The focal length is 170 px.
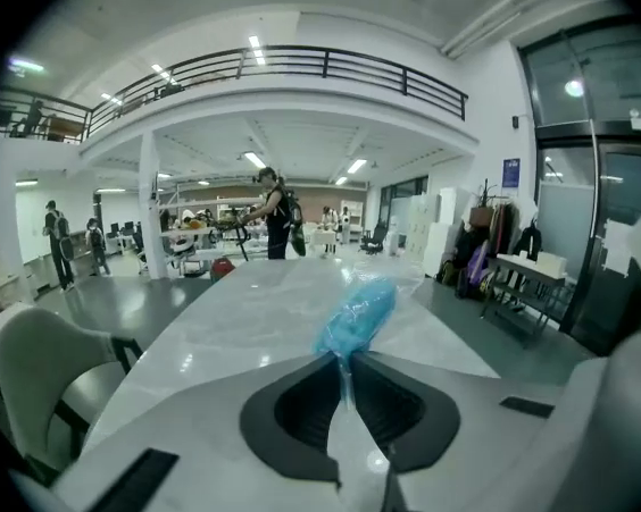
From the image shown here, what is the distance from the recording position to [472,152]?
6.674 feet

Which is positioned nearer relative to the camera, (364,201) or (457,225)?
(457,225)

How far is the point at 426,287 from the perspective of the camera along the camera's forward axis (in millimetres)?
2322

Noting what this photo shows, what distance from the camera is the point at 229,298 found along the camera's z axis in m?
0.482

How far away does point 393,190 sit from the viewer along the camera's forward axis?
16.062 feet

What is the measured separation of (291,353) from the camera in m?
0.288

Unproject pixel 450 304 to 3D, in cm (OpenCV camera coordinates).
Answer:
(164.6, 61.2, 177.0)

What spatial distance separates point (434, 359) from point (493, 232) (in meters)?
2.481

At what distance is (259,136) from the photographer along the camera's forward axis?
2.874m

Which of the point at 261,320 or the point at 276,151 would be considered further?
the point at 276,151

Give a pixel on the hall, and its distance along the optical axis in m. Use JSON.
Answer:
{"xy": [272, 211], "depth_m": 1.812}

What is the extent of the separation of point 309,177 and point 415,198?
11.216ft

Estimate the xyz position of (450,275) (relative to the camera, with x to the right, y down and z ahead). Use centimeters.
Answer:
(207.3, 28.8, 228.7)

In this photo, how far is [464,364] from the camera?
21.9cm

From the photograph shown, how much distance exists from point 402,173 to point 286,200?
160.36 inches

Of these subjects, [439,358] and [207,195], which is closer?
[439,358]

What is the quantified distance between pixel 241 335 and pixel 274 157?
15.656 feet

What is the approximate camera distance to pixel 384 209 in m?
5.158
